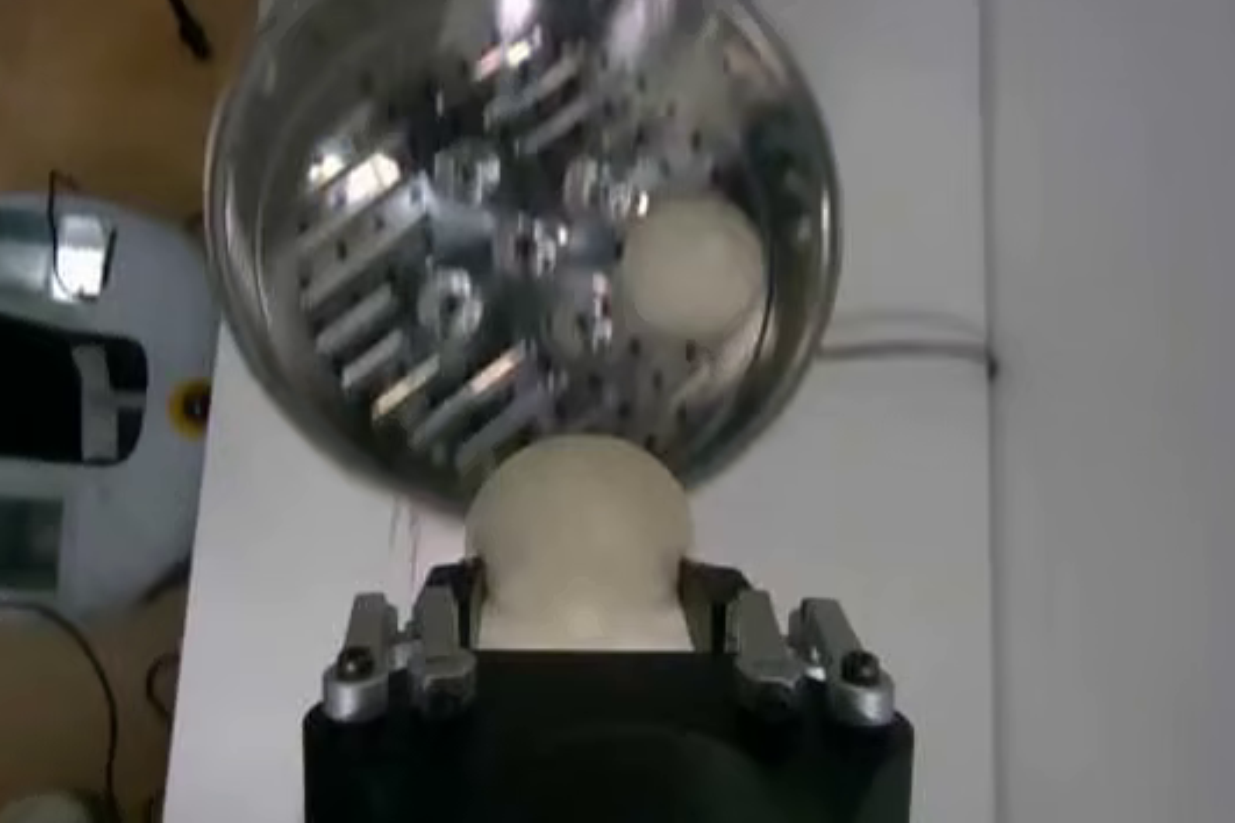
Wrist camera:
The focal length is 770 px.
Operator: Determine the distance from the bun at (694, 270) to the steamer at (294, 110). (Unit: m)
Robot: 0.226 m
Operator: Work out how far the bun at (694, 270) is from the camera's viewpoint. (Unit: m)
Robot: 0.392 m
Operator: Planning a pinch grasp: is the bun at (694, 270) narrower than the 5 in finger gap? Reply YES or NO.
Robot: YES
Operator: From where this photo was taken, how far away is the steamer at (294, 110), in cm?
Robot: 40.6 cm
